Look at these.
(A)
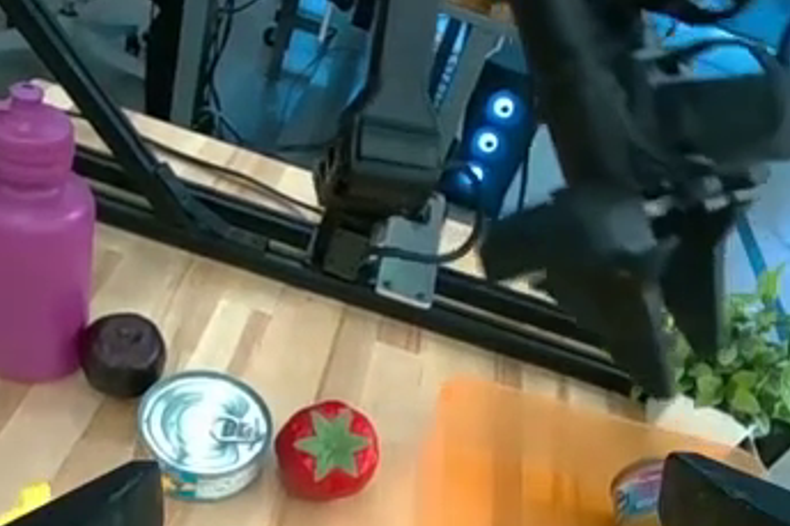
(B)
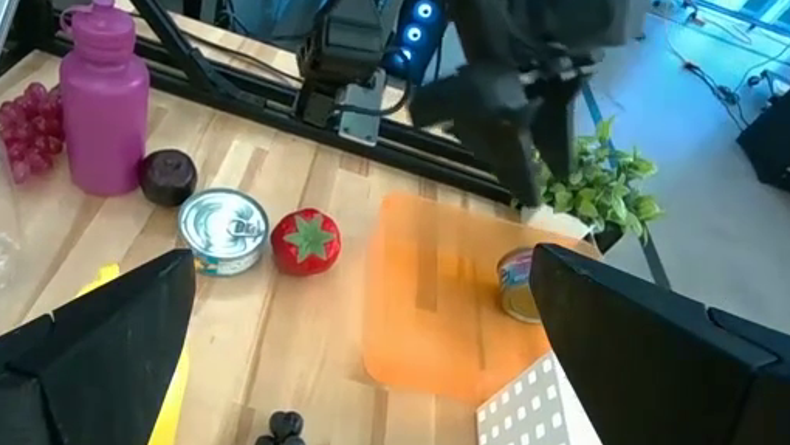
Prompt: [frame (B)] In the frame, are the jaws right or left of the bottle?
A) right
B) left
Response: A)

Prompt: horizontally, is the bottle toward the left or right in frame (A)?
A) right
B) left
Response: B)

